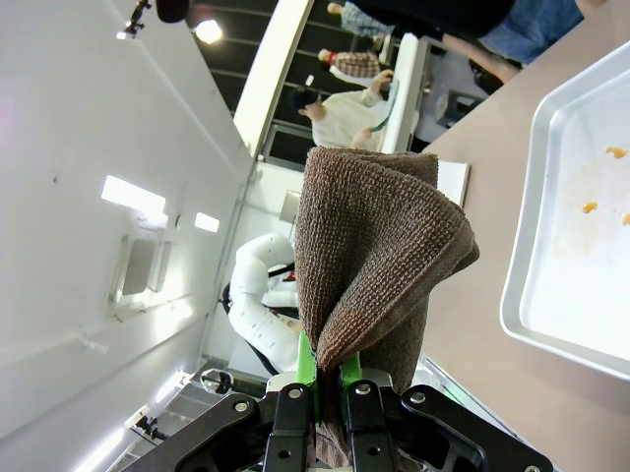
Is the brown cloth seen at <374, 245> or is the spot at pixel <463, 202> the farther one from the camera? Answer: The spot at pixel <463, 202>.
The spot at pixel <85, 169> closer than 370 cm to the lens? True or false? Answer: True.
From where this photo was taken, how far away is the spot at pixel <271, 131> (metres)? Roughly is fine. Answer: Around 6.15 m.
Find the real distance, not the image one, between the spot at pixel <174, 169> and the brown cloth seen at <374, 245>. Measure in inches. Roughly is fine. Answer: Around 140 in.
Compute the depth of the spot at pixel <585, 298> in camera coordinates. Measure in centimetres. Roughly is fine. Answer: Around 32 cm.
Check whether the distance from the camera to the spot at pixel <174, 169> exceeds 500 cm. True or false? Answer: False.
